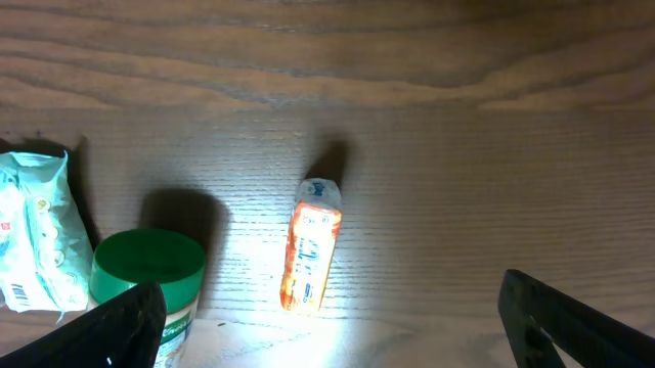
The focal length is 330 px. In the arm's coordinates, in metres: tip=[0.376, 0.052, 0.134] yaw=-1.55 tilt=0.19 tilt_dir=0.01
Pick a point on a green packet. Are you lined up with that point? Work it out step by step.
Green packet: pixel (46, 255)
Spot straight below the gripper: (324, 204)
Error right in the image ≈ -0.186 m
Error up in the image ≈ -0.044 m
Image right, in the arm's axes = (cos(yaw), sin(yaw)) = (cos(-1.55), sin(-1.55)) = (0.021, -1.000)
Image up, in the arm's axes = (-sin(yaw), cos(yaw)) = (1.000, 0.021)
Move = error right · image right + error up · image up = -0.186 · (0.021, -1.000) + (-0.044) · (1.000, 0.021) = (-0.048, 0.185) m
New position = tip + move = (0.376, 0.052) + (-0.048, 0.185) = (0.328, 0.237) m
Distance to move = √((-0.048)² + 0.185²) = 0.191 m
Lined up (within 0.02 m)? 0.191 ≥ 0.02, so no
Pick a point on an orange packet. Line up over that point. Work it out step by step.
Orange packet: pixel (314, 225)
Spot straight below the gripper: (324, 204)
Error right in the image ≈ -0.005 m
Error up in the image ≈ -0.012 m
Image right, in the arm's axes = (cos(yaw), sin(yaw)) = (cos(-1.55), sin(-1.55)) = (0.021, -1.000)
Image up, in the arm's axes = (-sin(yaw), cos(yaw)) = (1.000, 0.021)
Move = error right · image right + error up · image up = -0.005 · (0.021, -1.000) + (-0.012) · (1.000, 0.021) = (-0.012, 0.005) m
New position = tip + move = (0.376, 0.052) + (-0.012, 0.005) = (0.364, 0.057) m
Distance to move = √((-0.012)² + 0.005²) = 0.013 m
Lined up before moving (within 0.02 m)? 0.013 < 0.02, so yes
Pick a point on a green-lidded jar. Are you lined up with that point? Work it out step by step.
Green-lidded jar: pixel (144, 255)
Spot straight below the gripper: (324, 204)
Error right in the image ≈ -0.115 m
Error up in the image ≈ -0.039 m
Image right, in the arm's axes = (cos(yaw), sin(yaw)) = (cos(-1.55), sin(-1.55)) = (0.021, -1.000)
Image up, in the arm's axes = (-sin(yaw), cos(yaw)) = (1.000, 0.021)
Move = error right · image right + error up · image up = -0.115 · (0.021, -1.000) + (-0.039) · (1.000, 0.021) = (-0.041, 0.114) m
New position = tip + move = (0.376, 0.052) + (-0.041, 0.114) = (0.335, 0.166) m
Distance to move = √((-0.041)² + 0.114²) = 0.121 m
Lined up (within 0.02 m)? 0.121 ≥ 0.02, so no
